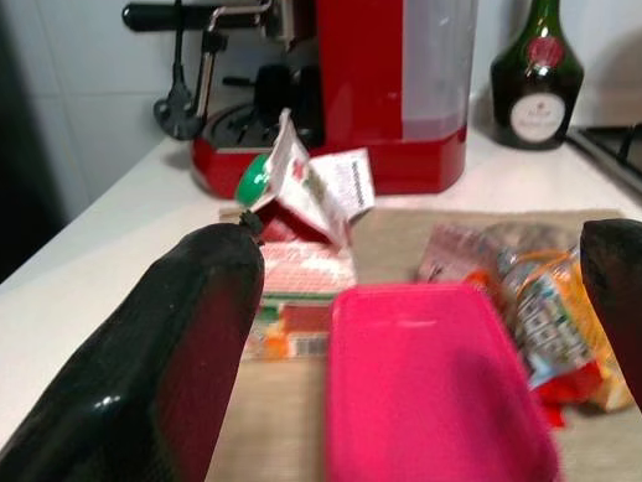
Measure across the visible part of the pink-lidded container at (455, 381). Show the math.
Physical size: about 6.6 cm
Edges: (325, 381), (527, 381)
Size in the image = 527 - 325 = 202 px
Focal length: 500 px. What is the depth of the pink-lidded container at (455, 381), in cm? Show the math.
Distance = focal length * physical size / size in the image = 500 * 6.6 / 202 = 16.3 cm
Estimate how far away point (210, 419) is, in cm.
7.3
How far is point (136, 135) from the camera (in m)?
0.635
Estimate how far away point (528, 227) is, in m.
0.284
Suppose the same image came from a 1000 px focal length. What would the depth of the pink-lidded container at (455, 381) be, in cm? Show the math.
Distance = focal length * physical size / size in the image = 1000 * 6.6 / 202 = 32.7 cm
